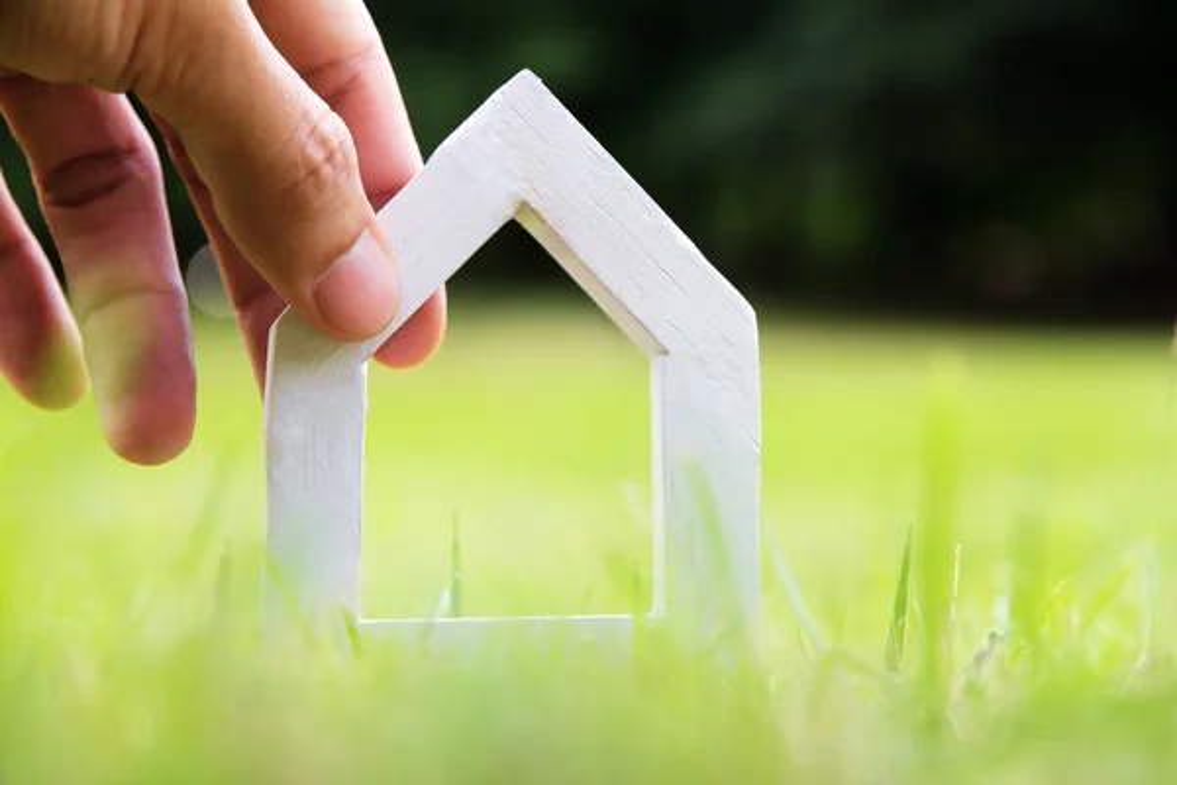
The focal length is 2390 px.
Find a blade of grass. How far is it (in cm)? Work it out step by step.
Pixel: (938, 524)
Opposite edges: (934, 713), (950, 356)
Apparent size = sqrt((950 - 934)**2 + (713 - 356)**2) = 357 px
Real size ~ 4.7 cm
Depth = focal length * real size / apparent size = 2390 * 4.7 / 357 = 31.5 cm
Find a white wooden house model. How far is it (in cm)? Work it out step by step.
Pixel: (622, 283)
Opposite edges: (265, 409), (756, 334)
Apparent size = sqrt((756 - 265)**2 + (409 - 334)**2) = 497 px
Real size ~ 7.3 cm
Depth = focal length * real size / apparent size = 2390 * 7.3 / 497 = 35.1 cm
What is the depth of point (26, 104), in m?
0.47
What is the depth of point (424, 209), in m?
0.35
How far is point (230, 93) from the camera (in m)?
0.37
